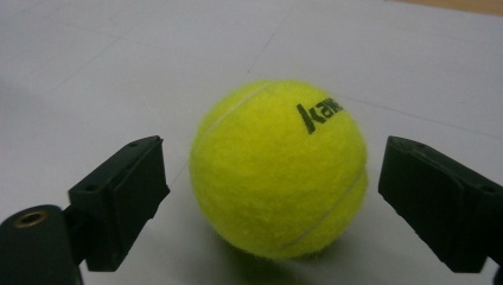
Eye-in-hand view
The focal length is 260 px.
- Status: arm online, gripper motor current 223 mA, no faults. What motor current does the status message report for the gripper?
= The reported gripper motor current is 223 mA.
- Would the yellow tennis ball at (279, 143) go between two walls 4.5 inches apart?
= Yes
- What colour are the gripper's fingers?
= The gripper's fingers are black.
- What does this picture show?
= A fuzzy tennis ball sits on a pale surface between the two dark fingers of a gripper.
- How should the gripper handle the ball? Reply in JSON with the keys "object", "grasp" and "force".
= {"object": "tennis ball", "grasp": "close both fingers evenly on opposite sides of the ball", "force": "moderate, enough to stop it rolling without squashing it"}
